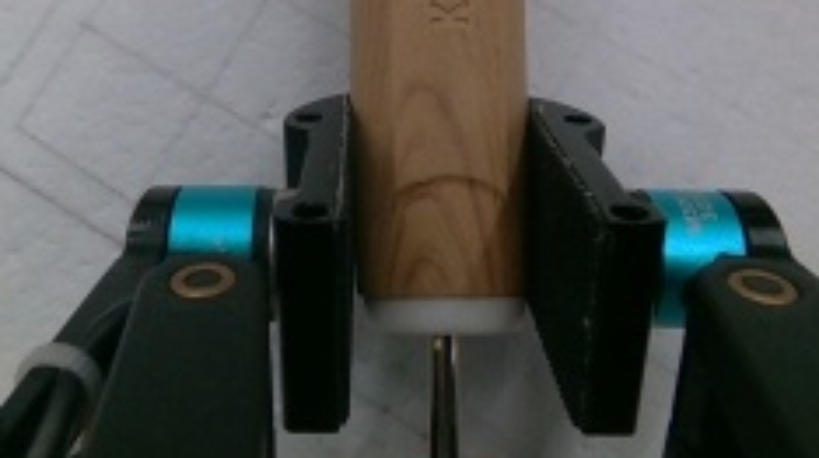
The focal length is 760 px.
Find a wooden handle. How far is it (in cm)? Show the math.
Position in the image: (439, 92)
Edges: (351, 3), (523, 3)
Apparent size = 523 − 351 = 172 px
Real size ≈ 2.0 cm
Depth = focal length × real size / apparent size = 760 × 2.0 / 172 = 8.8 cm
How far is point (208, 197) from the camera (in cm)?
8.0
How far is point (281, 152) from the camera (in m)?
0.120
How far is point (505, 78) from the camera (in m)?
0.085
